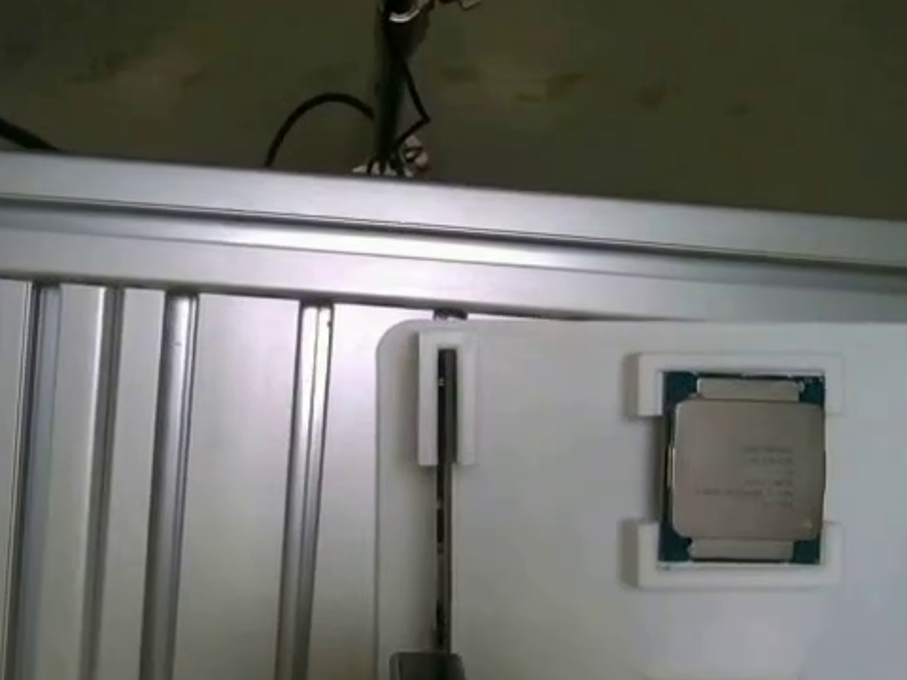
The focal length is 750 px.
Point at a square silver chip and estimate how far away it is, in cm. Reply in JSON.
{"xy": [745, 459], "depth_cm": 20.0}
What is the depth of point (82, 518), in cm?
21.5
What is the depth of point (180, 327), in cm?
21.9
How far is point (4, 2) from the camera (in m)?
1.079
